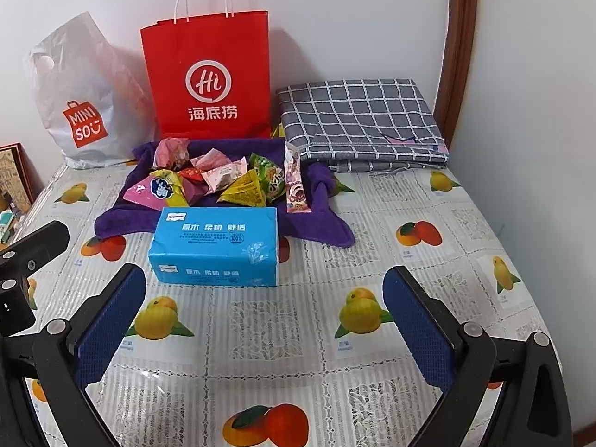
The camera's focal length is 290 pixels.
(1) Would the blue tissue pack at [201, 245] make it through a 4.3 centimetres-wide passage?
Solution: no
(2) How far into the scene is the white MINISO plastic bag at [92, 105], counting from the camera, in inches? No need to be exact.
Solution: 18 inches
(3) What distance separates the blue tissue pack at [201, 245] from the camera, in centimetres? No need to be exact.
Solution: 32 centimetres
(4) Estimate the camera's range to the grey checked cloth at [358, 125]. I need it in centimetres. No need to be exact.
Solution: 55 centimetres
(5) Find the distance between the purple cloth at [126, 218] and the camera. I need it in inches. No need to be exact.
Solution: 16 inches
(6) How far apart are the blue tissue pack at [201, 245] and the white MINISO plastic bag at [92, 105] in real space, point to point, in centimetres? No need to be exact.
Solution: 37 centimetres
